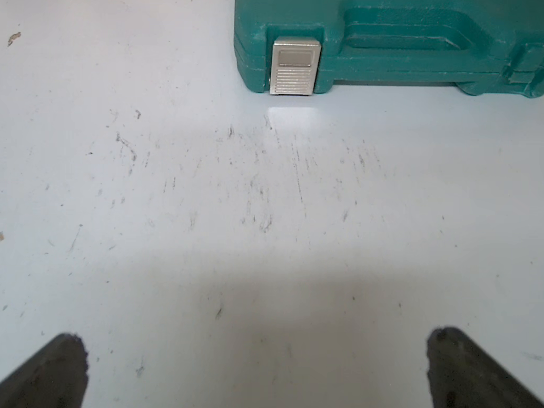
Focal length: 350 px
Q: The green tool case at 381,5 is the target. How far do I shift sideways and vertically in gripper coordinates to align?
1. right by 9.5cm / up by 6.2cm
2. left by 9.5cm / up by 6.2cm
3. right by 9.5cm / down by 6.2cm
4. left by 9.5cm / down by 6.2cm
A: 1. right by 9.5cm / up by 6.2cm
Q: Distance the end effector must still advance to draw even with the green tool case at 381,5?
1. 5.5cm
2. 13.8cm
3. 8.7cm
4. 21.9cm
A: 4. 21.9cm
